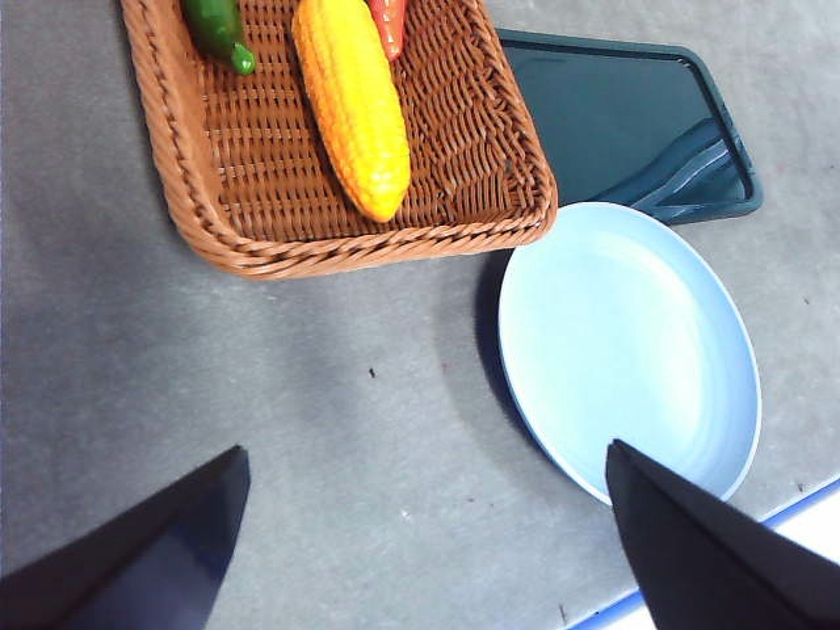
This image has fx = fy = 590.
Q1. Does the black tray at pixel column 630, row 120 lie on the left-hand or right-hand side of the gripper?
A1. right

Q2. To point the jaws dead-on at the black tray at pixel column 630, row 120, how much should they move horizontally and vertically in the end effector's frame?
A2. right 16.1 cm and up 5.0 cm

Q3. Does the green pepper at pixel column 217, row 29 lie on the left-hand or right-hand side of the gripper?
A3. left

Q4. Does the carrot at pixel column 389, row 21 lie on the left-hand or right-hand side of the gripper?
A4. left

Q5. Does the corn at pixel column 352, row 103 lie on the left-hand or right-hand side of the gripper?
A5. left

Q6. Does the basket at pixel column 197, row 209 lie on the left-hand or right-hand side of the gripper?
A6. left

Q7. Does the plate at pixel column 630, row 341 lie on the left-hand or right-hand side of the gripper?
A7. right

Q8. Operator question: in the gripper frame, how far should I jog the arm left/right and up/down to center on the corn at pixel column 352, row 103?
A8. left 4.0 cm and up 6.6 cm

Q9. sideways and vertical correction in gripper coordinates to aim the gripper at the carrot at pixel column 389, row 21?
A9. left 2.6 cm and up 11.1 cm

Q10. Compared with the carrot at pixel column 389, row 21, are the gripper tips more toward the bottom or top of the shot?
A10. bottom

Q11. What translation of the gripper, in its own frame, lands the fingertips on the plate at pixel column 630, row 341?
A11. right 13.4 cm, down 8.6 cm and forward 26.5 cm

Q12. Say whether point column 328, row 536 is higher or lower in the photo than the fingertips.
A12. lower

